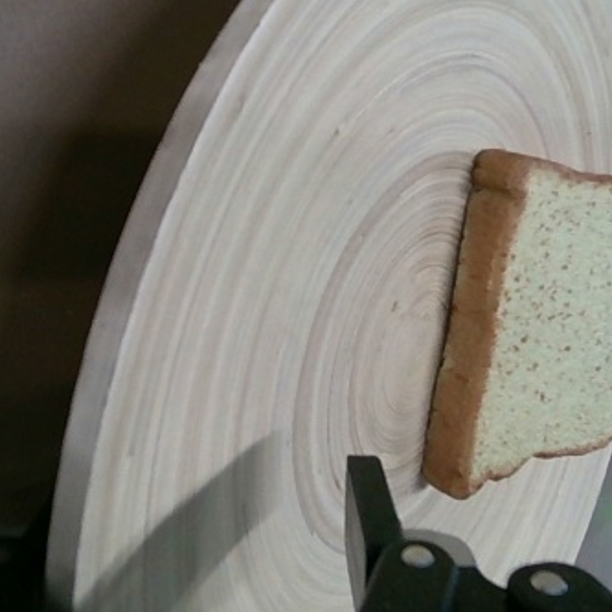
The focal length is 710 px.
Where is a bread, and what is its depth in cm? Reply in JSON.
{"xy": [581, 263], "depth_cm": 25.2}
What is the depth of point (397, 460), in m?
0.23
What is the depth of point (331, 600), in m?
0.21
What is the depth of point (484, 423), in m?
0.23
